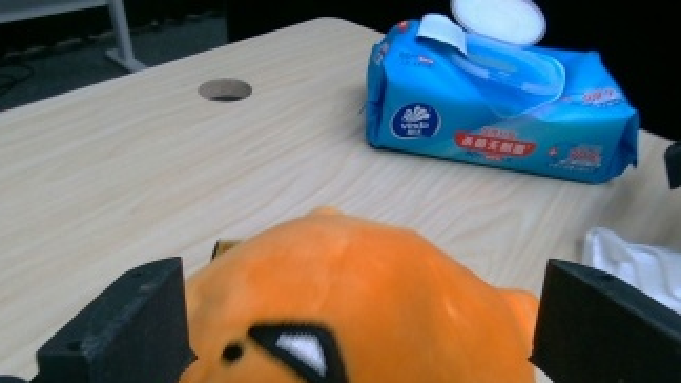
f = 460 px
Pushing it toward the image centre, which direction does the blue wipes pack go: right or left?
left
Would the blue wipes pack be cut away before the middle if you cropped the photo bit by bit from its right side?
yes
